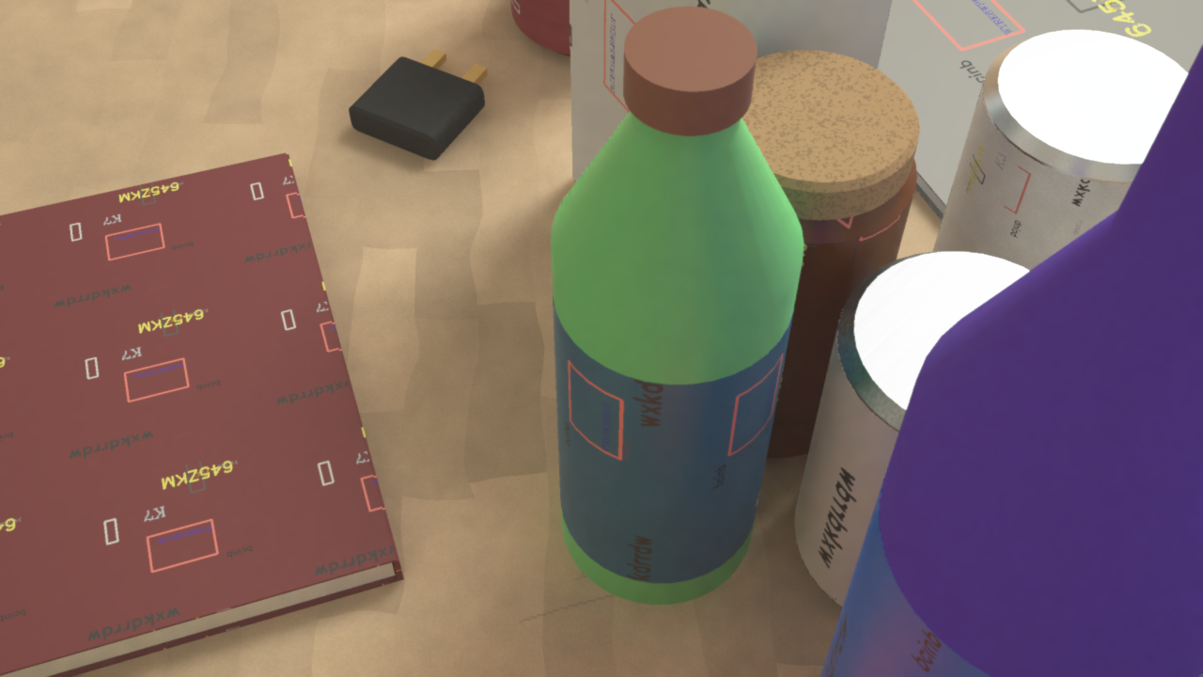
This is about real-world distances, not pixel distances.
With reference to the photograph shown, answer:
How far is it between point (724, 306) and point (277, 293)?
236mm

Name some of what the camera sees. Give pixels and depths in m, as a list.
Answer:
- bottle (671, 318): 0.318 m

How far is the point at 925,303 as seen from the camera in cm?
36.9

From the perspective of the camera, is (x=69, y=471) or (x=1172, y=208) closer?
(x=1172, y=208)

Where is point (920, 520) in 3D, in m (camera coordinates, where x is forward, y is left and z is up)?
(0.249, -0.061, -0.035)

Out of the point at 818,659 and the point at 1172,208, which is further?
the point at 818,659

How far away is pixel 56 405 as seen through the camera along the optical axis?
0.463 meters

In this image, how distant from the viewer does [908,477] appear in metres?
0.253

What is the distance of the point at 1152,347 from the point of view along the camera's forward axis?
0.204 metres

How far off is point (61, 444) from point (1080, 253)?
0.361 m

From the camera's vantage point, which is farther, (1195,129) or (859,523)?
(859,523)

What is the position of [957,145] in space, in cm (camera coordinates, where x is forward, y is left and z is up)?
(55.7, -15.2, 8.3)

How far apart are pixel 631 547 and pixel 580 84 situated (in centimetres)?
19.5

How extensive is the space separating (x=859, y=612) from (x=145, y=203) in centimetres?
35.4

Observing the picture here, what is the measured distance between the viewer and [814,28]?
1.352 feet

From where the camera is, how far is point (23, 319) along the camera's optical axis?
488mm

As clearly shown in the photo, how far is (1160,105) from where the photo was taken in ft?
1.385

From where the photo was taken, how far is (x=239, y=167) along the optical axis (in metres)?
0.540
